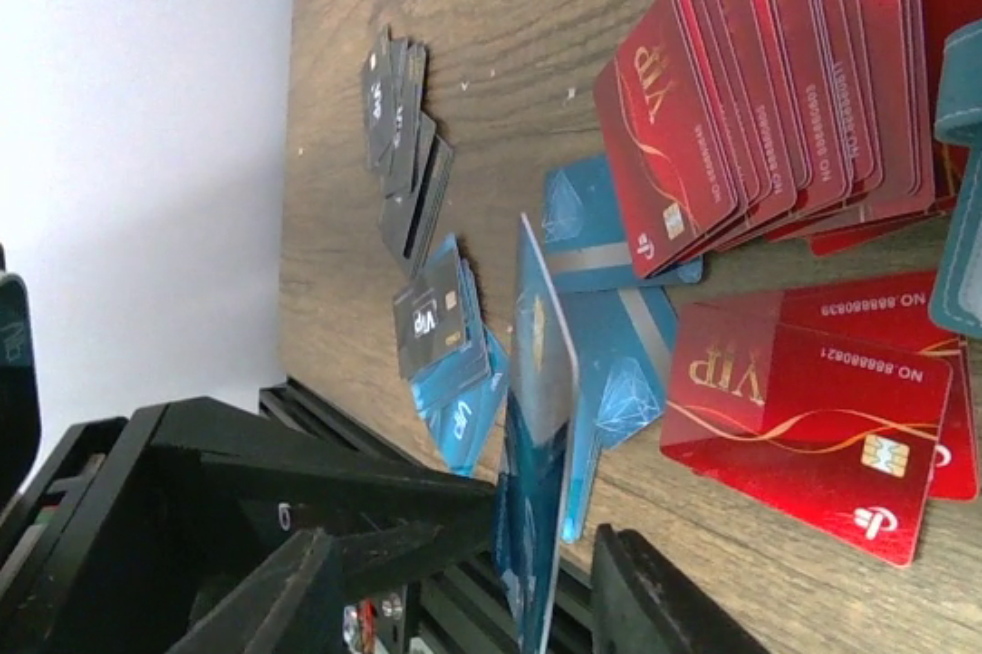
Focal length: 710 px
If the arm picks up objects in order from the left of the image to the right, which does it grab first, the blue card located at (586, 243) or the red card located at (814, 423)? the blue card
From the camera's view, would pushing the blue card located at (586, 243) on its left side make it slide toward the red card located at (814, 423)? yes
